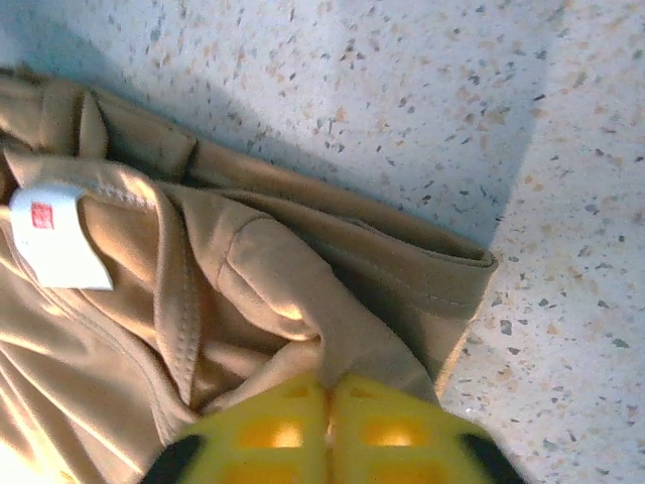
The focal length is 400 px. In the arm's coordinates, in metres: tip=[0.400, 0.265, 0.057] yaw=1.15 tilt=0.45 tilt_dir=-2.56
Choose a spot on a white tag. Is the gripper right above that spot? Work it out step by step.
White tag: at (50, 239)
Spot straight below the gripper: (378, 322)
Offset right in the image ≈ -0.090 m
Offset up in the image ≈ 0.031 m
Image right, in the arm's axes = (cos(yaw), sin(yaw)) = (cos(1.15), sin(1.15)) = (0.408, 0.913)
Image up, in the arm's axes = (-sin(yaw), cos(yaw)) = (-0.913, 0.408)
Move = offset right · image right + offset up · image up = -0.090 · (0.408, 0.913) + 0.031 · (-0.913, 0.408) = (-0.065, -0.070) m
New position = tip + move = (0.400, 0.265) + (-0.065, -0.070) = (0.335, 0.195) m
Length of the move = √((-0.065)² + (-0.070)²) = 0.096 m
Lined up (within 0.02 m)? 0.096 ≥ 0.02, so no
